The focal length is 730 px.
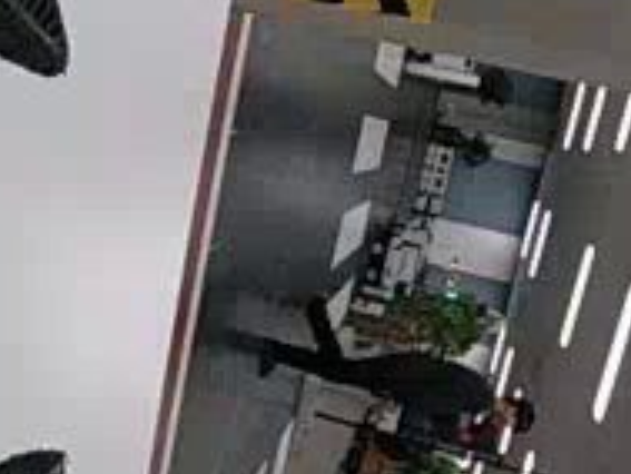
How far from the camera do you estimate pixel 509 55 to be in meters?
2.280

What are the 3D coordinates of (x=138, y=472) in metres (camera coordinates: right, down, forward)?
(-0.134, 0.180, 0.555)

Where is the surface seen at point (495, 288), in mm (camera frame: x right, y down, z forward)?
(3510, 1008, 13834)

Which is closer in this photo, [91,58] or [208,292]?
[91,58]

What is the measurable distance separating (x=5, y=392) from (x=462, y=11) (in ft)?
5.908

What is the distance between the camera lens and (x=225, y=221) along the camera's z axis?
344.9cm

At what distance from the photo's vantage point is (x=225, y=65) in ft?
9.485

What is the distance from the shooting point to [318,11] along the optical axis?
7.331 feet

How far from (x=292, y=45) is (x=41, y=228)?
3.621m

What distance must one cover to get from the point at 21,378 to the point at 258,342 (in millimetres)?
4312

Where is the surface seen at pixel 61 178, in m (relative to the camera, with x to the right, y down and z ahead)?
(-0.122, -0.028, 0.358)

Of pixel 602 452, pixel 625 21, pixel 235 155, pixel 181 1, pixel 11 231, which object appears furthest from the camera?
pixel 602 452

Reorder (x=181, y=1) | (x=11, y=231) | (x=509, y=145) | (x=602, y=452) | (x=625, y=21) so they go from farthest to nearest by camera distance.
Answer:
(x=509, y=145)
(x=602, y=452)
(x=625, y=21)
(x=181, y=1)
(x=11, y=231)

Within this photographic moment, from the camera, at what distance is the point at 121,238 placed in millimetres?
436

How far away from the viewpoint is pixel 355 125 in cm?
622.3

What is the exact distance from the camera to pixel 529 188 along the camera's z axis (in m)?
13.641

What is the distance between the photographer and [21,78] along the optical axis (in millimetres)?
311

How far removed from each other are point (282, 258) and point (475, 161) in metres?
9.818

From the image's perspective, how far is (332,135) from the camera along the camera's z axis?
5.388 m

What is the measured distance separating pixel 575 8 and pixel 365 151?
5256 millimetres

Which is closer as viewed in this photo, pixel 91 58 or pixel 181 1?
pixel 91 58

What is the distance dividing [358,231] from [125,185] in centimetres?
747.5

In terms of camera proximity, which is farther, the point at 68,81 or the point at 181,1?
the point at 181,1
